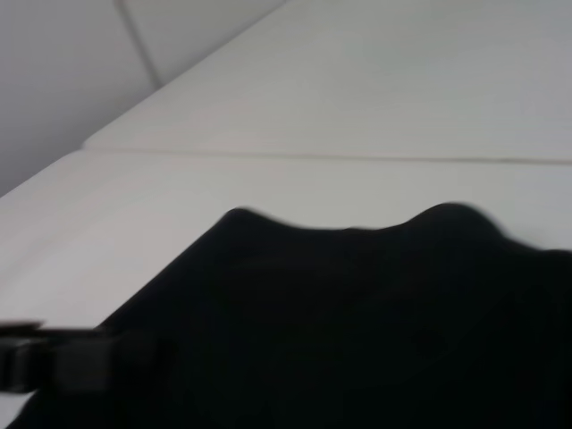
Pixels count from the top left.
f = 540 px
pixel (240,151) camera depth - 0.54 meters
measured distance pixel (341,254) to pixel (293,411) - 0.12 meters
depth at pixel (293,411) - 0.26 meters
pixel (41,248) distance to camera - 0.52 meters
pixel (213,411) z-depth - 0.27 meters
larger camera distance pixel (372,48) or pixel (341,254) - Pixel (372,48)
pixel (41,248) → pixel (240,151) length - 0.21 meters
